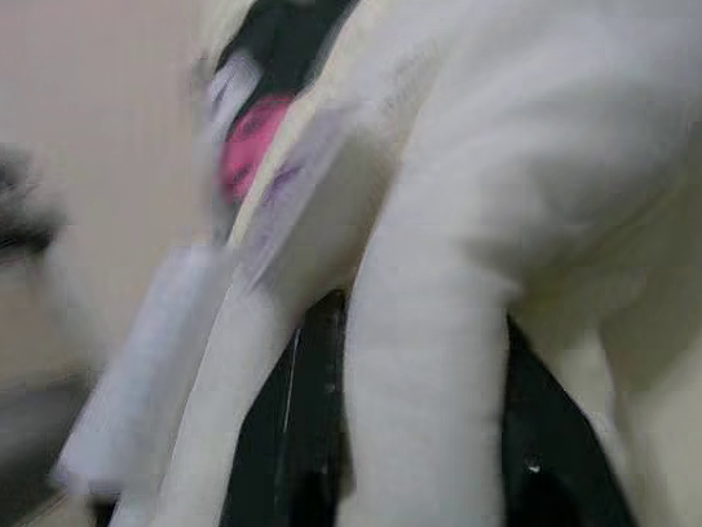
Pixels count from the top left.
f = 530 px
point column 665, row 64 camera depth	7.3 centimeters
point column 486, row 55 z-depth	8.7 centimeters
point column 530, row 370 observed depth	7.2 centimeters
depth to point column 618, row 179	7.4 centimeters
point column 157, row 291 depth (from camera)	12.4 centimeters
